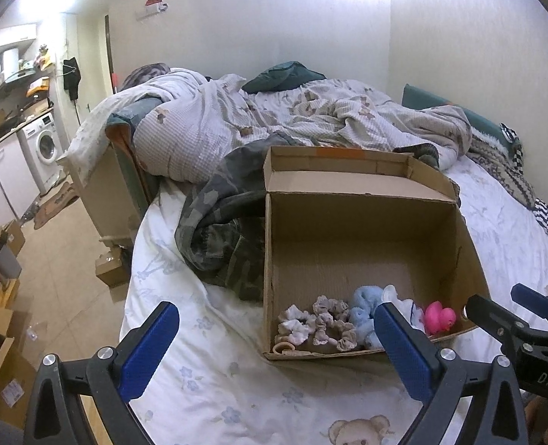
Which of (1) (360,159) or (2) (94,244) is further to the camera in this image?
(2) (94,244)

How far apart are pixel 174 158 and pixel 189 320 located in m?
0.34

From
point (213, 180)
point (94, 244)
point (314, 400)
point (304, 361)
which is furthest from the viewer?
point (94, 244)

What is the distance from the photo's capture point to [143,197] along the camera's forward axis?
0.52 meters

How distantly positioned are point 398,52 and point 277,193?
1.90m

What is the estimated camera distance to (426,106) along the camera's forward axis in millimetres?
1108

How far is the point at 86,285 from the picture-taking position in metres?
0.84

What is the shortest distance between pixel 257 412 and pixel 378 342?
15.7 cm

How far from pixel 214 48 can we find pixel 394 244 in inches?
64.80

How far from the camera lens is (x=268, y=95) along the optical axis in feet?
4.29

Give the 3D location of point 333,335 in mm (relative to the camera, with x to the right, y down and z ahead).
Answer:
(72, 135, 252)

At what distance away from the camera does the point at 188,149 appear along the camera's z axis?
45.7 cm

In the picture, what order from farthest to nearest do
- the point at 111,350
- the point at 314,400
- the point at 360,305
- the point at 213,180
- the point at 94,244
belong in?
the point at 94,244, the point at 213,180, the point at 360,305, the point at 314,400, the point at 111,350

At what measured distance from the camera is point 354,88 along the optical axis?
1.25 meters

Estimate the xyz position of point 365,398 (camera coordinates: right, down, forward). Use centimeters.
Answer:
(10.8, 20.4, 20.1)

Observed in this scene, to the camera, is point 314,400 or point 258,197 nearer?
point 314,400

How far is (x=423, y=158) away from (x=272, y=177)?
0.967 feet

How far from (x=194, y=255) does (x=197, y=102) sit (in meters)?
0.46

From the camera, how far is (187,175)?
1.584 feet

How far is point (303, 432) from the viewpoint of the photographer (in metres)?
0.17

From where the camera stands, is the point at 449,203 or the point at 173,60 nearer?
the point at 449,203

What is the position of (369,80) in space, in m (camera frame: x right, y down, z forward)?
(0.750, -1.141, 1.501)

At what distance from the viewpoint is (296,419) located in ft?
0.61
